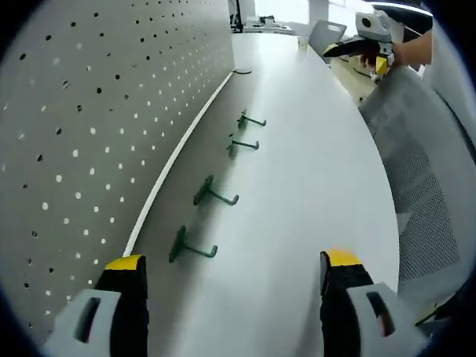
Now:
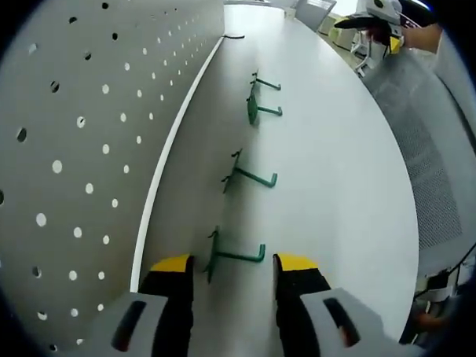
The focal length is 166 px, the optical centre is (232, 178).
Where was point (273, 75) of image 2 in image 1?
[267, 111]
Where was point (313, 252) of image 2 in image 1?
[256, 262]
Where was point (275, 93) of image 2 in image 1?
[259, 129]
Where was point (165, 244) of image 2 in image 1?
[151, 233]
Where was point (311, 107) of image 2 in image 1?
[289, 140]
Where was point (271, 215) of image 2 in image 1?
[226, 225]
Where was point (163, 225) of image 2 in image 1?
[153, 221]
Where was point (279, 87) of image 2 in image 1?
[264, 123]
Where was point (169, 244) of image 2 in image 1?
[153, 234]
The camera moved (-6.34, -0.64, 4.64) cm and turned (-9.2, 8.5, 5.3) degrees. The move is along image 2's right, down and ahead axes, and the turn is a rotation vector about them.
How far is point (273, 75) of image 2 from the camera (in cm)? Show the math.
Same point in image 1: (267, 111)
Lens distortion: too large to triangulate
Depth ≈ 23.0 cm
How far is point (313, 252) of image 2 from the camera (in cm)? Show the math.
Same point in image 1: (256, 262)
Lens distortion: too large to triangulate
Depth ≈ 12.1 cm
